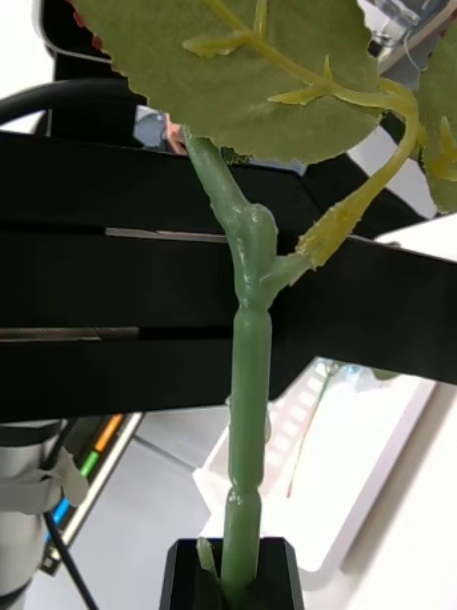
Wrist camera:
Which lies at a shorter distance from the camera: the spot at <89, 508> or the spot at <399, 576>?
the spot at <399, 576>
Which lies at a shorter distance from the camera: the spot at <132, 175> or the spot at <403, 502>?
the spot at <132, 175>
Which lies at a shorter distance from the camera: the spot at <27, 545> or the spot at <171, 192>?
the spot at <171, 192>
how far away is the spot at <331, 465> from the spot at <171, 192>
Roughly is fine.
62 cm
how far the spot at <403, 502> from the spot at <27, 545>
Roughly is fine.
37 cm
Estimate the distance from the camera to the spot at <331, 465>. Roughly is fine.
67 cm
